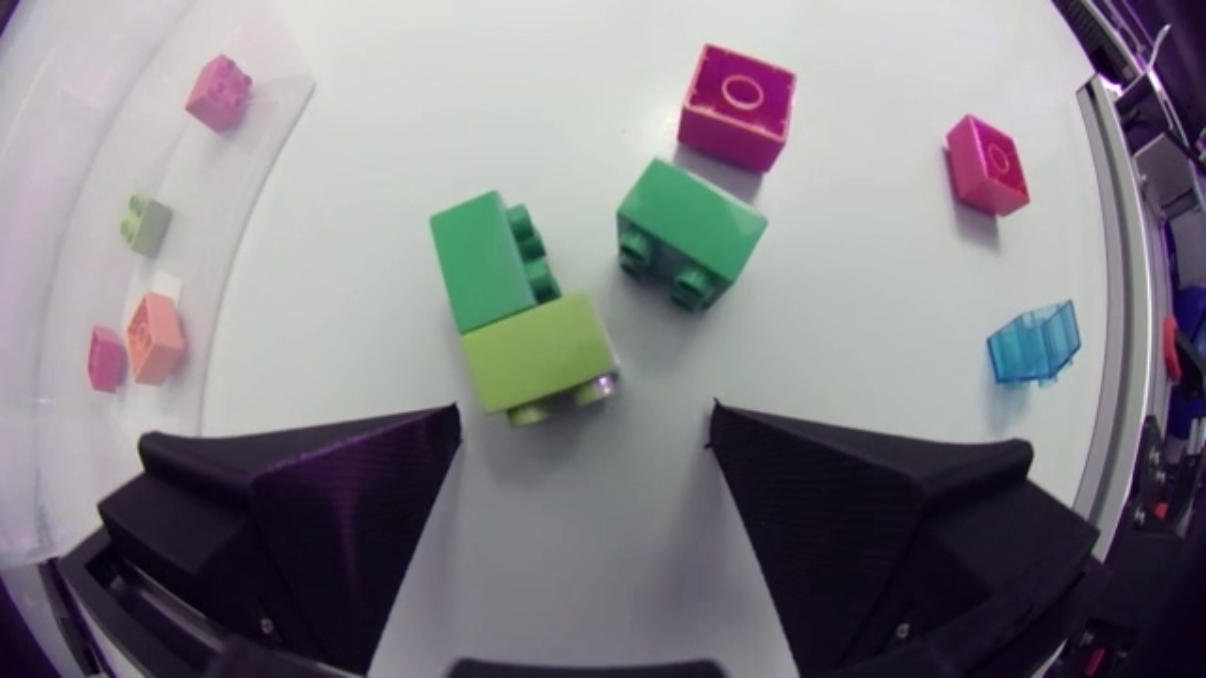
1. Need to know how long the lime brick located at 537,356 is before moving on. (Unit: cm) Roughly is fine. Just the number.
3
2. Could you tell me whether the lime brick located at 537,356 would fit into a gap 0.9 cm wide?
nope
